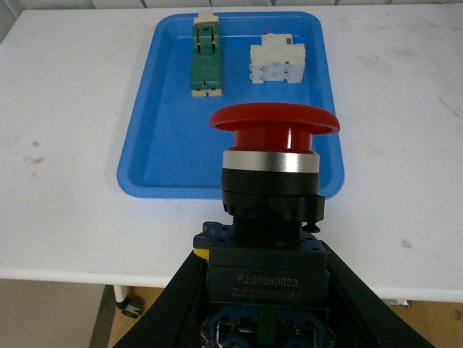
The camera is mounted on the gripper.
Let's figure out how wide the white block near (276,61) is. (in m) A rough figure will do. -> 0.08
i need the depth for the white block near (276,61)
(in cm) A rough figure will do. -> 41
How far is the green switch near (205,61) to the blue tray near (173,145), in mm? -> 137
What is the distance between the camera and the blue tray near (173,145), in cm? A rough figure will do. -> 40
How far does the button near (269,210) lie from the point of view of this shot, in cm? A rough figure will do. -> 8
